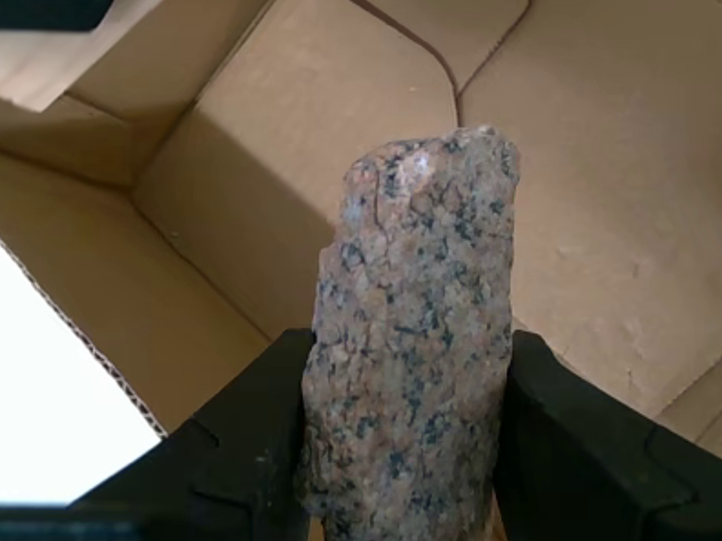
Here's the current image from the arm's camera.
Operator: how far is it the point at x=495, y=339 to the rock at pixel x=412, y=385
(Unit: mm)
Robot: Straight line: 13 mm.
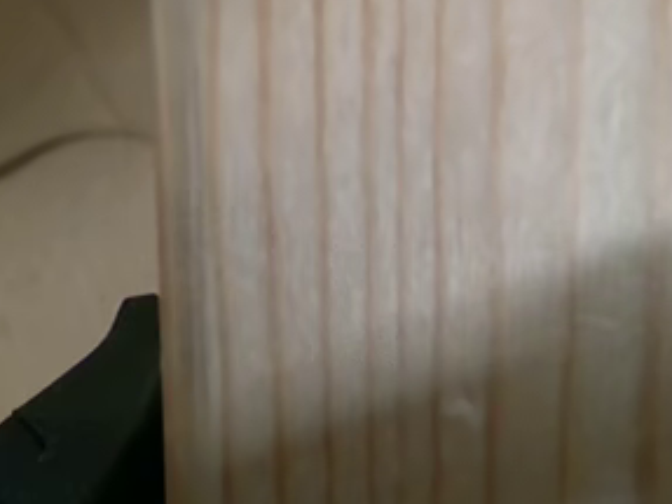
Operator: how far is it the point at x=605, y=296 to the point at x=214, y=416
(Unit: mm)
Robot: Straight line: 26 mm.
